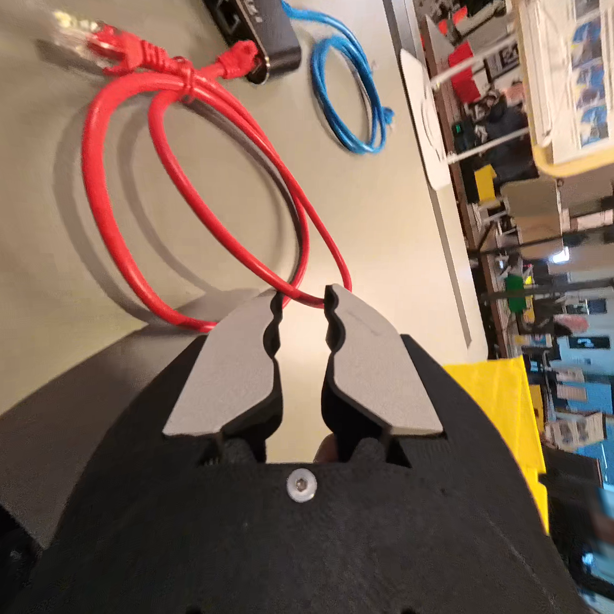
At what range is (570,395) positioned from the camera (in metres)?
3.97

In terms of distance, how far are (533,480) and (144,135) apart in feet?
2.01

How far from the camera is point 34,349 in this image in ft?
0.32

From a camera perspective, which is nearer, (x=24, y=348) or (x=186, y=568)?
(x=186, y=568)

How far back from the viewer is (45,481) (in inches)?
3.76

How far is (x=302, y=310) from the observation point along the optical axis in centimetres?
20.2

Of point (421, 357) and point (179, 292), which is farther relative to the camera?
point (179, 292)

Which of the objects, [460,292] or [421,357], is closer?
[421,357]

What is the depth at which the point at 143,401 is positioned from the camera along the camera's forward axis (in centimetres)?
7.1

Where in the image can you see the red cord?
[199, 185]

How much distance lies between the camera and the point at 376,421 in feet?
0.21

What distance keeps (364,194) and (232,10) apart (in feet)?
0.60

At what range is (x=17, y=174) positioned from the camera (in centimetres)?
9.8

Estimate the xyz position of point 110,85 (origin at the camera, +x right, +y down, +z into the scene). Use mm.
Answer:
(-81, -91, 105)

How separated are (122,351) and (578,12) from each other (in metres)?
0.71

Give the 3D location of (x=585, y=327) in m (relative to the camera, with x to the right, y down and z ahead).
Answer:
(3.354, 0.245, 3.103)

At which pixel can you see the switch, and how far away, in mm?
[265,30], 172 mm

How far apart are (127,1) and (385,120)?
29.3cm

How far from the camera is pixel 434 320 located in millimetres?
419
